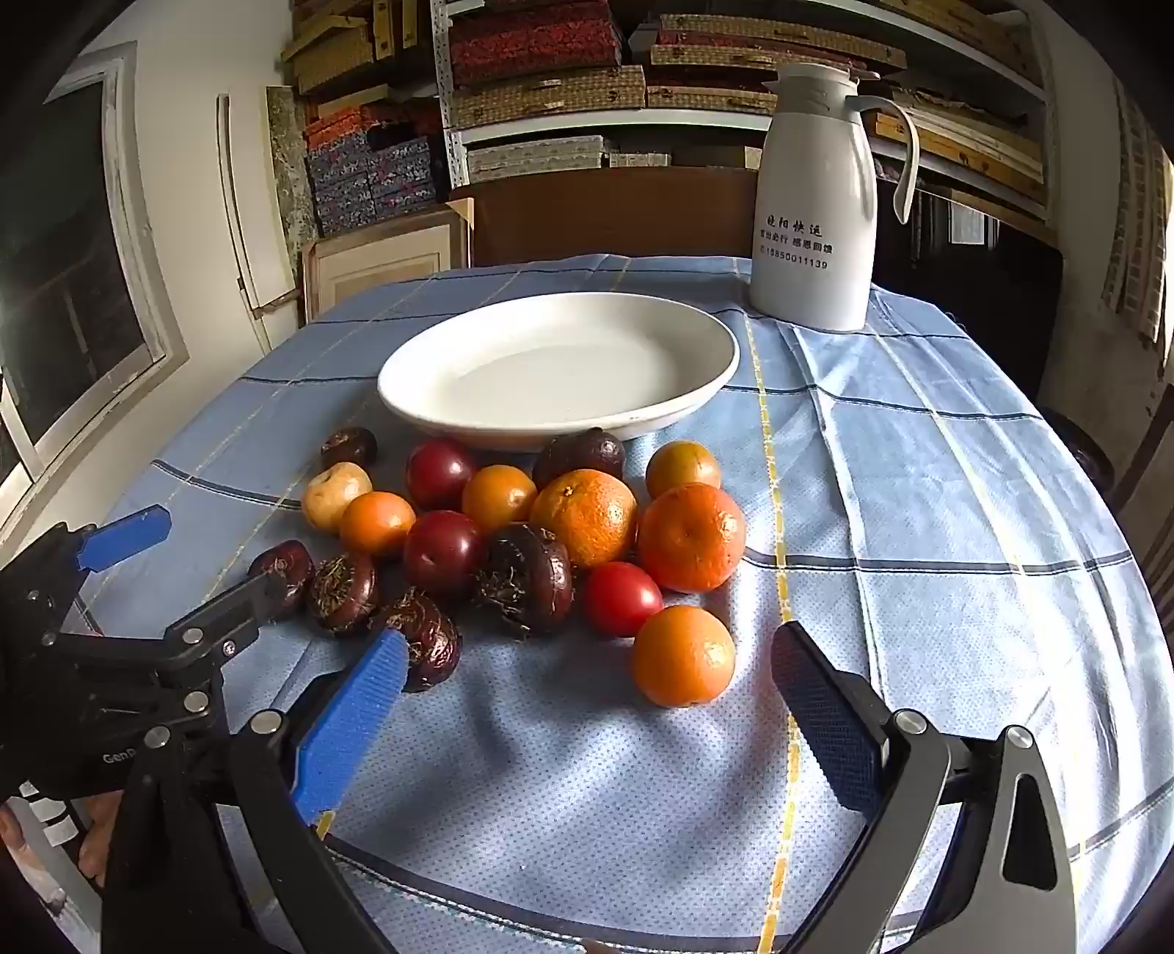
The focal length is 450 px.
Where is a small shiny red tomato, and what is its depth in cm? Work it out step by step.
Position in the image: (621, 594)
Edge pixels: (592, 624), (645, 572)
Size in pixels = sqrt((645 - 592)^2 + (624 - 572)^2) = 74 px
Physical size: about 2.8 cm
Distance = focal length * physical size / size in pixels = 450 * 2.8 / 74 = 17.0 cm
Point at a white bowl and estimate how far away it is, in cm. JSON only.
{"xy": [507, 376], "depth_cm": 34.0}
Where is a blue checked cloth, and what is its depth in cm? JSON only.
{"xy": [527, 806], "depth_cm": 12.4}
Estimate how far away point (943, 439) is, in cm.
25.6
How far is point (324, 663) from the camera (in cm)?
16.9
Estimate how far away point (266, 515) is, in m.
0.249
